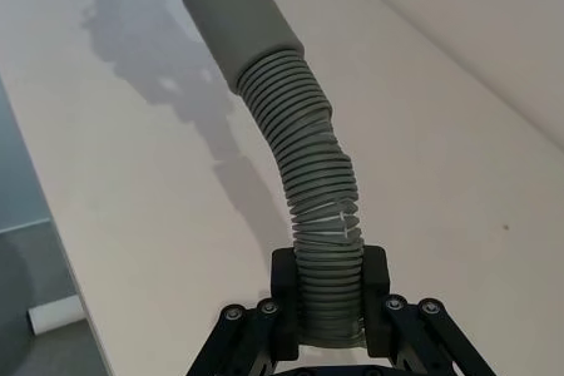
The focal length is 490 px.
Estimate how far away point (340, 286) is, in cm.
16.8
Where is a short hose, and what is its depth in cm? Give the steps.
Position in the image: (286, 100)
Endpoints: (275, 51), (351, 346)
Size in the image = √((351 - 275)² + (346 - 51)²) = 305 px
Real size ≈ 10.6 cm
Distance = focal length · real size / size in the image = 490 · 10.6 / 305 = 17.0 cm
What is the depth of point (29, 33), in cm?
41.9
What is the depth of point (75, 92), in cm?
38.0
